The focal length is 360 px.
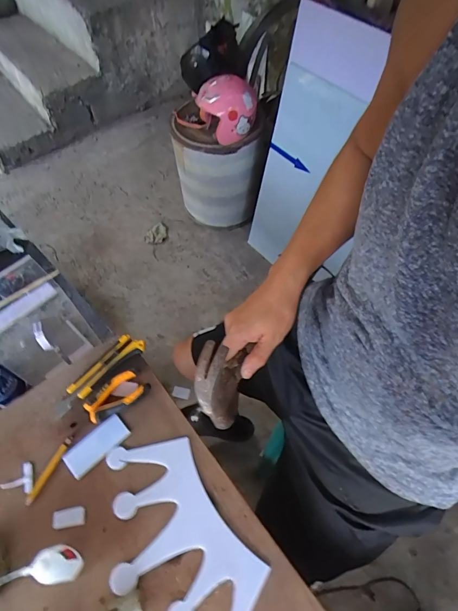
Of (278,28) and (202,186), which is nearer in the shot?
(202,186)

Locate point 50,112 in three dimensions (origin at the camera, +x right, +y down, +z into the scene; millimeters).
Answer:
(-939, -1017, 1903)

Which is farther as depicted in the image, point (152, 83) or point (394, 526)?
point (152, 83)

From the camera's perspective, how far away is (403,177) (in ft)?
1.011

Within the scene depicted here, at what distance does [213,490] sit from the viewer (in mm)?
495

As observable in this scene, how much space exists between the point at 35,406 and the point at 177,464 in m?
0.243

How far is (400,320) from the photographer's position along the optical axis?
13.24 inches

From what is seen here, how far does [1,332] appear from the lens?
604 millimetres

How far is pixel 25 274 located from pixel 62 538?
1.397 ft

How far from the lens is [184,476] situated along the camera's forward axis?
50.4cm

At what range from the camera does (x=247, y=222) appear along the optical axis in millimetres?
1765

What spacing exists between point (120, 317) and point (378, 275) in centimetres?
129.8

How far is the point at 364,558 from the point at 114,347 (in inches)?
19.01

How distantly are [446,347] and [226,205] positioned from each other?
56.63 inches

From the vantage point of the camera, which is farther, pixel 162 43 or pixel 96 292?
pixel 162 43

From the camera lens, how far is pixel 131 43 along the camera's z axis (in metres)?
2.024

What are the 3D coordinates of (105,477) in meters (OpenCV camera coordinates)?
(-0.173, 0.241, 0.507)

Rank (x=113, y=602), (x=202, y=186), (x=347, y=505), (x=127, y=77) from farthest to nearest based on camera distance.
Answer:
(x=127, y=77), (x=202, y=186), (x=347, y=505), (x=113, y=602)

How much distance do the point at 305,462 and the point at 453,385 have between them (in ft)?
0.904

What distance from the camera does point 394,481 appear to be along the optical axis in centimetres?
45.7

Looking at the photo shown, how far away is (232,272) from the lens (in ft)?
5.374

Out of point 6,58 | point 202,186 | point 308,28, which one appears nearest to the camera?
point 308,28

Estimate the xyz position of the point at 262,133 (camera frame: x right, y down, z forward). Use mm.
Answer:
(138, -715, 1498)
